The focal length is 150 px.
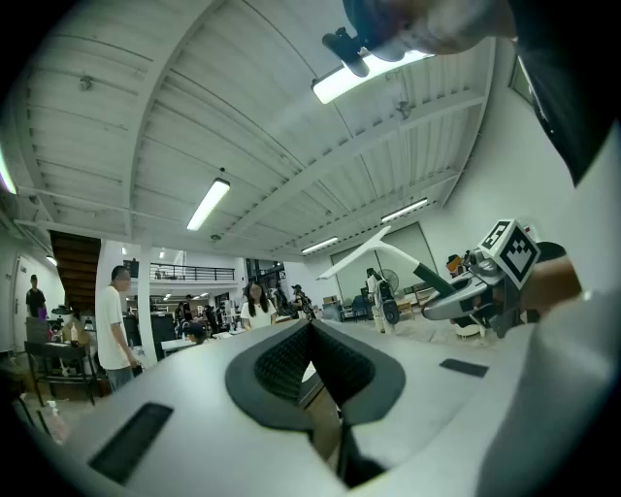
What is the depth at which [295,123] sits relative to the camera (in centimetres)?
125.9

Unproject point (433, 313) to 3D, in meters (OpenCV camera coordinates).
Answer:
(0.189, 0.100, 0.176)

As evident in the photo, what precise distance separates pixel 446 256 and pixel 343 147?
4734mm

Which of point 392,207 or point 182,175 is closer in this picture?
point 182,175

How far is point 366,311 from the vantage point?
4523mm

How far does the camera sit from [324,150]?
5.550ft

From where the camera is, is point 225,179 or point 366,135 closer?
point 366,135

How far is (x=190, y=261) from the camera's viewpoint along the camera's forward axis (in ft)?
17.274

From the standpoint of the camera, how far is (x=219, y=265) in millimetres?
5734

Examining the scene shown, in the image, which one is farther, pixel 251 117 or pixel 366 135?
pixel 366 135

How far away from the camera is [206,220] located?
94.34 inches

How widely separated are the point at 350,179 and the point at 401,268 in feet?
12.170

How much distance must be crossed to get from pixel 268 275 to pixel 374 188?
4778mm

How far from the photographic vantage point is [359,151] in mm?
1570

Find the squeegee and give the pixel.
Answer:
(390, 249)

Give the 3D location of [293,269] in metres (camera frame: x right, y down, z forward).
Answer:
(-0.691, 0.866, 5.882)

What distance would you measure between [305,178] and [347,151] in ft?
2.176

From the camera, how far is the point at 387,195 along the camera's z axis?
3066 mm
